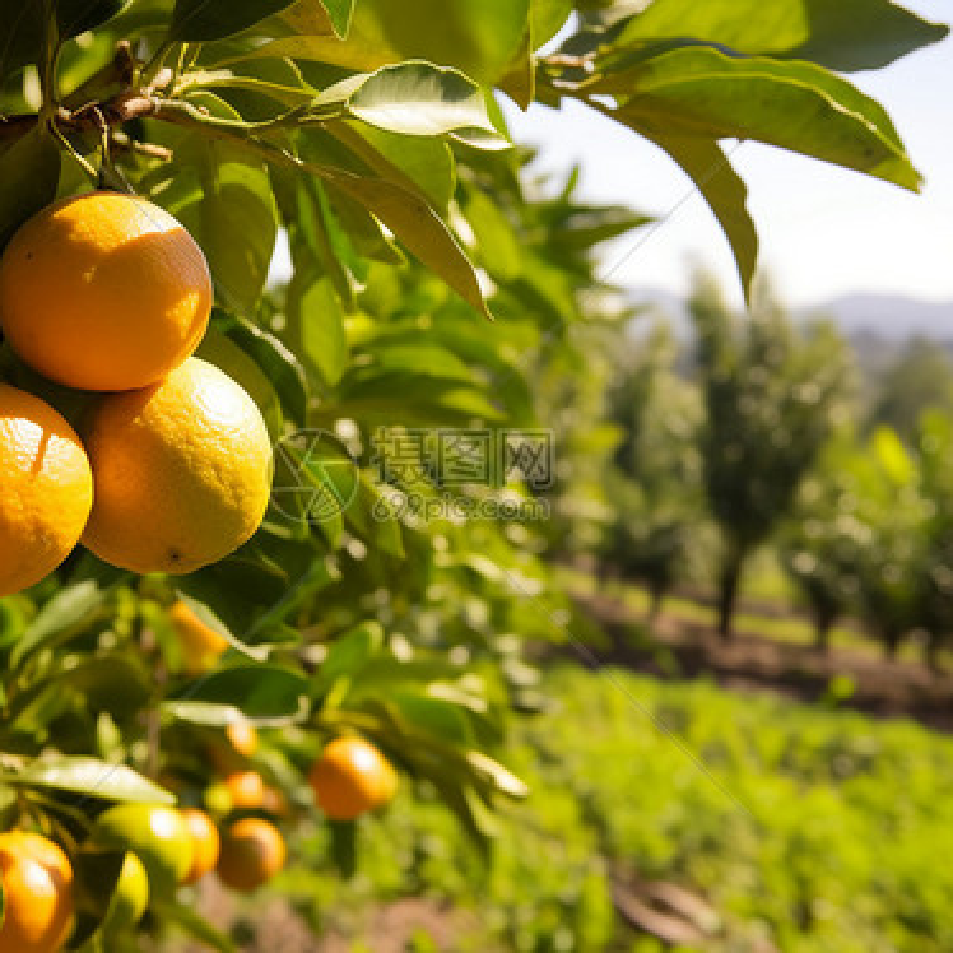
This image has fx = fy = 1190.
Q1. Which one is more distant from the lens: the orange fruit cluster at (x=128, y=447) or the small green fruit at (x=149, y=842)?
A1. The small green fruit

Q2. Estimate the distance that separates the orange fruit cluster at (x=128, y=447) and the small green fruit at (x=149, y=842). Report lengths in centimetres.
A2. 24.8 centimetres

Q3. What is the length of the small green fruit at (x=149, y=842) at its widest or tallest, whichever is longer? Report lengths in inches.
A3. 1.9 inches

